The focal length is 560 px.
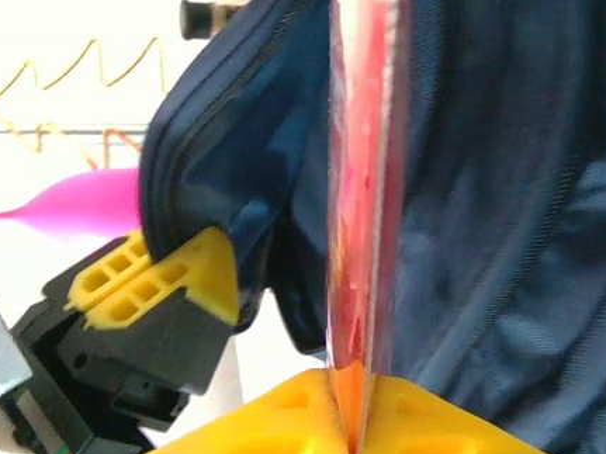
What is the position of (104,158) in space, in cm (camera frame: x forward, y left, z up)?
(59.8, 20.8, 7.3)

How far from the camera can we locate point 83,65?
0.656 metres

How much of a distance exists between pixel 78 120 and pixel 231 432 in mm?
631

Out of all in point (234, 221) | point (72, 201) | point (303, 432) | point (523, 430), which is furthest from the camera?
point (72, 201)

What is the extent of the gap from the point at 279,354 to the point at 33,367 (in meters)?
0.466

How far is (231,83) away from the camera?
16.8cm

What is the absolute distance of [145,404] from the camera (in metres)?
0.232

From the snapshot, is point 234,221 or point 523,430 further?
point 234,221

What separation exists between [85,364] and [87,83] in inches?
20.45

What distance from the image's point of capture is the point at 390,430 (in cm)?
7.3

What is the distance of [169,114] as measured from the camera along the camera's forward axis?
178 mm

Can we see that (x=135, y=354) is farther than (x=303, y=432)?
Yes

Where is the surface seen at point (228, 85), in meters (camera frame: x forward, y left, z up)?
(0.168, 0.022, 0.043)

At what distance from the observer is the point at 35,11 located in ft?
2.052

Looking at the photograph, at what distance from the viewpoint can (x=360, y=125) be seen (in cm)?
6.8

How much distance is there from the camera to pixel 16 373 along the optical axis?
188 millimetres

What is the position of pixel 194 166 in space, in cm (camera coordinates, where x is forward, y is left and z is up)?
(19.3, 3.7, 2.1)

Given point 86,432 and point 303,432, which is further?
point 86,432

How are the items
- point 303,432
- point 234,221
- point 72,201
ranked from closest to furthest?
1. point 303,432
2. point 234,221
3. point 72,201

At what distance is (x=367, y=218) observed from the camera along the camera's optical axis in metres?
0.070

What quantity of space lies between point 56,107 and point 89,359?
0.511 m

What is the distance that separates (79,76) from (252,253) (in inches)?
19.44

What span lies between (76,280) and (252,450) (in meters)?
0.179
